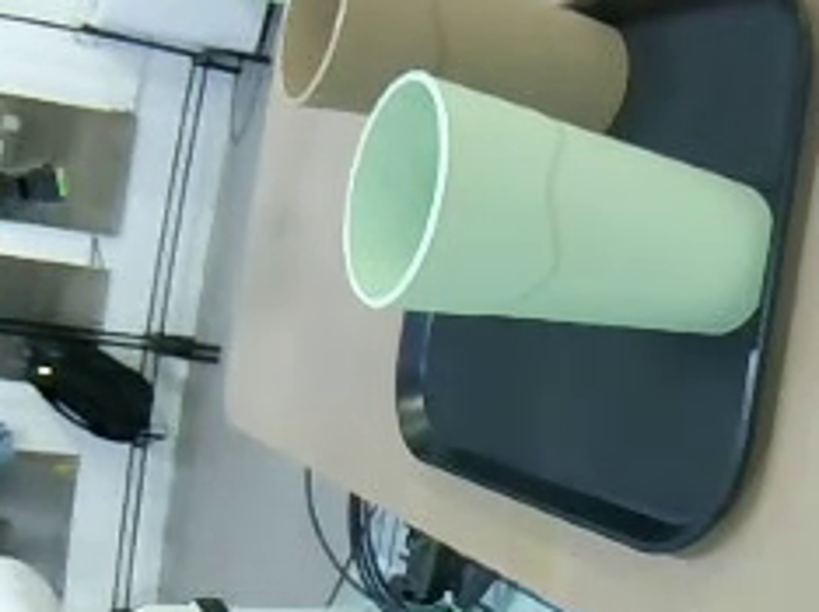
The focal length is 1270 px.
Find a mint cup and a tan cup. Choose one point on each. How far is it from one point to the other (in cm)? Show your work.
Mint cup: at (491, 208), depth ~ 42.9 cm
Tan cup: at (376, 8), depth ~ 53.1 cm
Gap in the image plane ~ 12.4 cm
Depth gap = 53.1 - 42.9 = 10.2 cm
Distance = sqrt(gap in the image plane**2 + depth gap**2) = sqrt(12.4**2 + 10.2**2) = 16.1 cm
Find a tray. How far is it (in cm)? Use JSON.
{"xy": [617, 428], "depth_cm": 60.0}
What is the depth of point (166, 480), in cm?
427.5
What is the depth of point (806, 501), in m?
0.49
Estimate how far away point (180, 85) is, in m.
4.04
